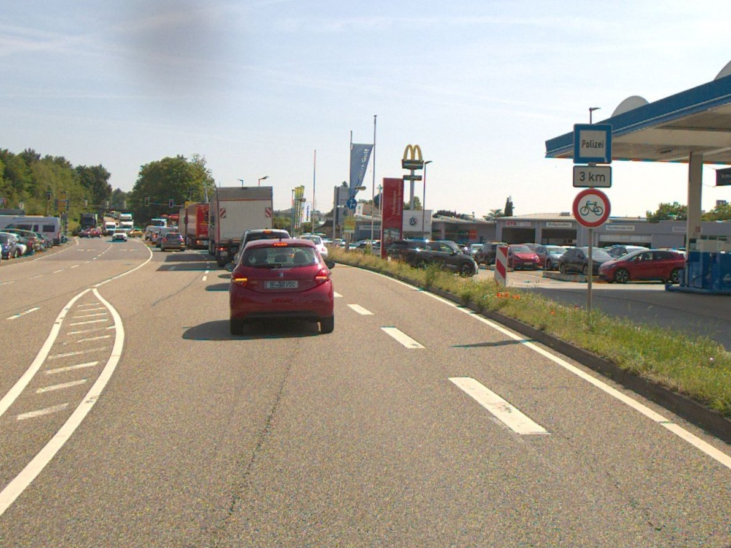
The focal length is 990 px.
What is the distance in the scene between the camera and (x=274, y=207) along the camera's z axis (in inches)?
1812

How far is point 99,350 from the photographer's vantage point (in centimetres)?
1386

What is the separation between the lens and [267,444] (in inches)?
289

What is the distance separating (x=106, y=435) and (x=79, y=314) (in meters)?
13.4

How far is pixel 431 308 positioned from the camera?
69.1 feet

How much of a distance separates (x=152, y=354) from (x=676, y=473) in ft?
27.5

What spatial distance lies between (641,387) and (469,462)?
3.78 m

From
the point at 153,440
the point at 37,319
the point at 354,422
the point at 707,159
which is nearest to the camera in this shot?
the point at 153,440

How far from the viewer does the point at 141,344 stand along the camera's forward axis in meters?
14.6

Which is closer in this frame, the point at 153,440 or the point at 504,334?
the point at 153,440

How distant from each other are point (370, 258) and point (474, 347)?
3264cm

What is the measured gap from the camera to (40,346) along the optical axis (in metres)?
14.6

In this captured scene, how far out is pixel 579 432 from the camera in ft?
25.5

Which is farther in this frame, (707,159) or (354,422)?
(707,159)

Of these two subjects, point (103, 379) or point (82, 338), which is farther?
point (82, 338)

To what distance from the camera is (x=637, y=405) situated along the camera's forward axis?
29.2 ft

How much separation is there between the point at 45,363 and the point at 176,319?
6399 millimetres

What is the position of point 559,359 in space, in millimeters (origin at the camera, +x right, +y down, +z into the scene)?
(2360, 991, 12111)

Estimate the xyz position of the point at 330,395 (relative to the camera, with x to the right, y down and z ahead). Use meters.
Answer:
(-0.34, 1.11, 9.56)

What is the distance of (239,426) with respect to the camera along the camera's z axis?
319 inches

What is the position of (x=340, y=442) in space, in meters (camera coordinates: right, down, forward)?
(-0.19, 1.19, 7.38)

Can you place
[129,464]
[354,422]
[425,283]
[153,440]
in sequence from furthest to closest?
1. [425,283]
2. [354,422]
3. [153,440]
4. [129,464]

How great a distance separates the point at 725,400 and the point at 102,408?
547 cm
